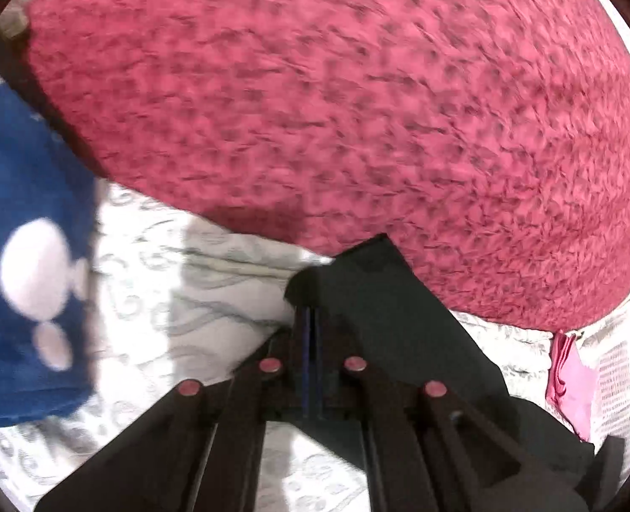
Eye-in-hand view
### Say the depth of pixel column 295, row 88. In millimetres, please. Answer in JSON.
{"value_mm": 126}

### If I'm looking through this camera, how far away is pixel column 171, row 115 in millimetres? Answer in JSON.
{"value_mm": 140}

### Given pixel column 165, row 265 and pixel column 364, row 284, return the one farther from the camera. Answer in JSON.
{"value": "pixel column 364, row 284"}

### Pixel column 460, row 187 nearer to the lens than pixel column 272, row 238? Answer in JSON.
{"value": true}

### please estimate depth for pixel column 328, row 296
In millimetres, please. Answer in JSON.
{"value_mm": 185}

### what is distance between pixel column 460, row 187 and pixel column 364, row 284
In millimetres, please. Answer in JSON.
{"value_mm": 103}

